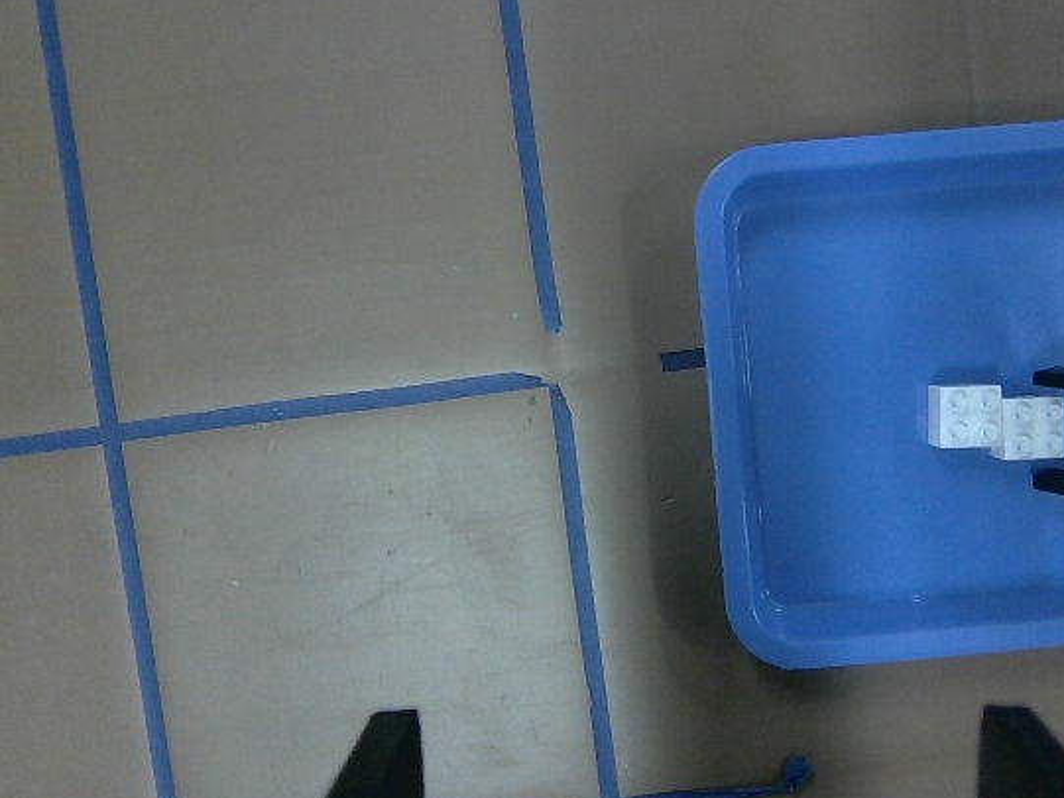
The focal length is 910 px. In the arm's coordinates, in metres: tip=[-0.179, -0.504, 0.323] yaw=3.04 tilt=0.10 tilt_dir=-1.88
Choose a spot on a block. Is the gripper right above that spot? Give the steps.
Block: pixel (964, 411)
Going straight down, the gripper lands at: (650, 490)
Gap right in the picture ≈ 0.163 m
Gap up in the picture ≈ 0.041 m
Picture right, in the arm's axes = (cos(yaw), sin(yaw)) = (cos(3.04), sin(3.04)) = (-0.995, 0.101)
Picture up, in the arm's axes = (-sin(yaw), cos(yaw)) = (-0.101, -0.995)
Move = gap right × picture right + gap up × picture up = 0.163 × (-0.995, 0.101) + 0.041 × (-0.101, -0.995) = (-0.166, -0.024) m
Target = tip + move = (-0.179, -0.504) + (-0.166, -0.024) = (-0.345, -0.528) m
Distance to move = √((-0.166)² + (-0.024)²) = 0.168 m
Lined up (within 0.02 m)? 0.168 ≥ 0.02, so no
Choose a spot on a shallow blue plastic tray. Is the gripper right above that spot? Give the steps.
Shallow blue plastic tray: pixel (880, 268)
Going straight down, the gripper lands at: (650, 490)
Gap right in the picture ≈ 0.125 m
Gap up in the picture ≈ 0.117 m
Picture right, in the arm's axes = (cos(yaw), sin(yaw)) = (cos(3.04), sin(3.04)) = (-0.995, 0.101)
Picture up, in the arm's axes = (-sin(yaw), cos(yaw)) = (-0.101, -0.995)
Move = gap right × picture right + gap up × picture up = 0.125 × (-0.995, 0.101) + 0.117 × (-0.101, -0.995) = (-0.136, -0.104) m
Target = tip + move = (-0.179, -0.504) + (-0.136, -0.104) = (-0.315, -0.608) m
Distance to move = √((-0.136)² + (-0.104)²) = 0.171 m
Lined up (within 0.02 m)? 0.171 ≥ 0.02, so no
